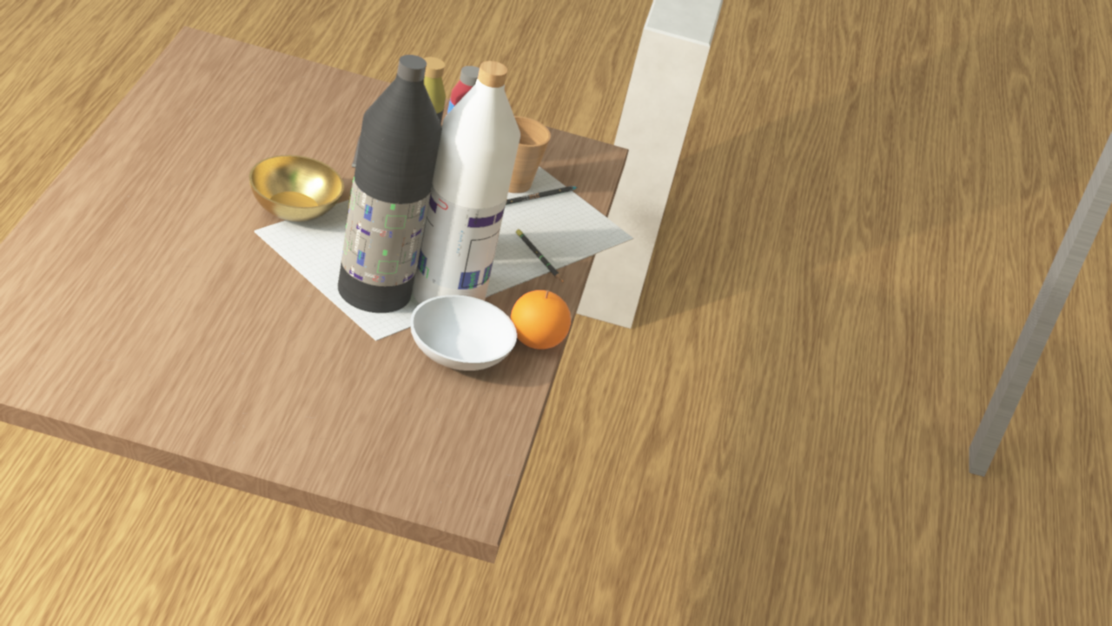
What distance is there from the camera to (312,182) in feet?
7.249

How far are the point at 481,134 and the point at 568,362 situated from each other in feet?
5.193

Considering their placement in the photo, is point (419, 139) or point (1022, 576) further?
point (1022, 576)

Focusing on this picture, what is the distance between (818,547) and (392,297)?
4.613 ft

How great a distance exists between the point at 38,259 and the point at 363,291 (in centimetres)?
37.0

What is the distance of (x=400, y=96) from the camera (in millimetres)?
1907

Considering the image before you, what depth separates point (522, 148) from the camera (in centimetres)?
225.6

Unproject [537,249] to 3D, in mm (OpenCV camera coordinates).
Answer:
(-23, -79, 2206)

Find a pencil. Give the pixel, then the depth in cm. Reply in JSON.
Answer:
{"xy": [539, 254], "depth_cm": 220.0}

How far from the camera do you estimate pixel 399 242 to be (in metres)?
1.995

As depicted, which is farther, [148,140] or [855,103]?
[855,103]

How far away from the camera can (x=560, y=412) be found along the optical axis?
3.359 meters

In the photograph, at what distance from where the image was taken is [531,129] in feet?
7.589

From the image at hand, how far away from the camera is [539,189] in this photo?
2.330 metres

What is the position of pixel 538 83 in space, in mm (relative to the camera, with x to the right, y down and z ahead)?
(-44, -564, 4339)

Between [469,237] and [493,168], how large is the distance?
0.096 metres

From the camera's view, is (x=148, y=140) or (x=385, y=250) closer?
(x=385, y=250)

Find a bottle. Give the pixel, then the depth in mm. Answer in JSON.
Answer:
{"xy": [390, 193], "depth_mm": 1952}

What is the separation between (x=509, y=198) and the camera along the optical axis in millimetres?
2298
